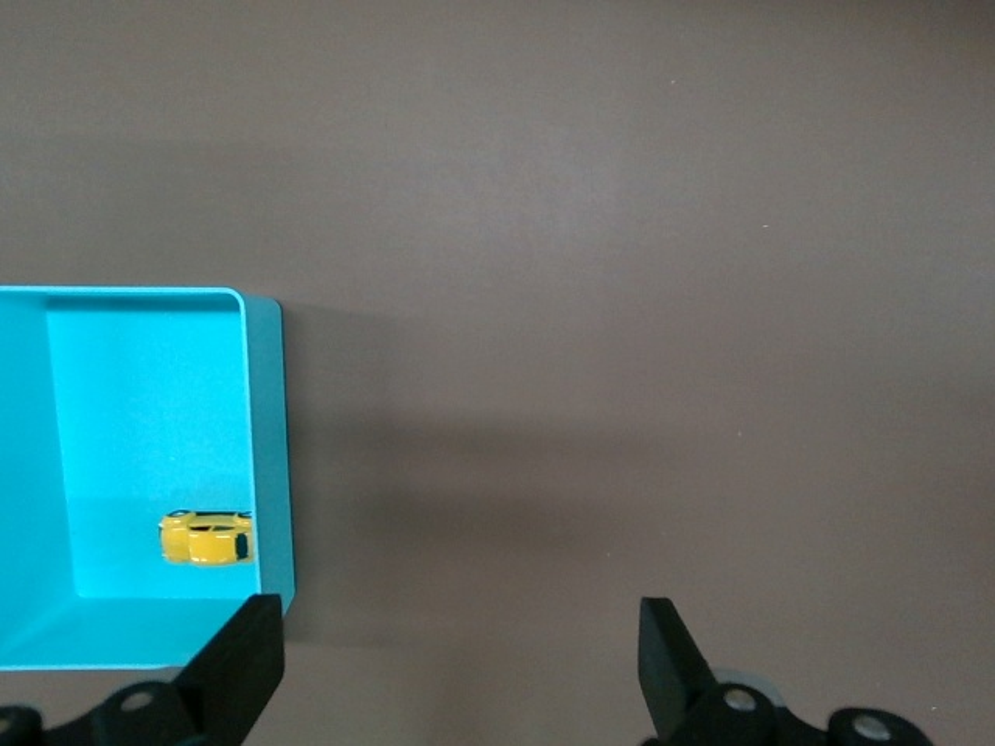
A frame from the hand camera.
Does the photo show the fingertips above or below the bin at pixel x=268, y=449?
In the photo, the fingertips are below the bin at pixel x=268, y=449.
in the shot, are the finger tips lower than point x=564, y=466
Yes.
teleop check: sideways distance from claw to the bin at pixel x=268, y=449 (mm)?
194 mm left to line up with the bin at pixel x=268, y=449.
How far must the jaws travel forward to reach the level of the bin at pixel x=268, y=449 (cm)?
Still 35.6 cm.
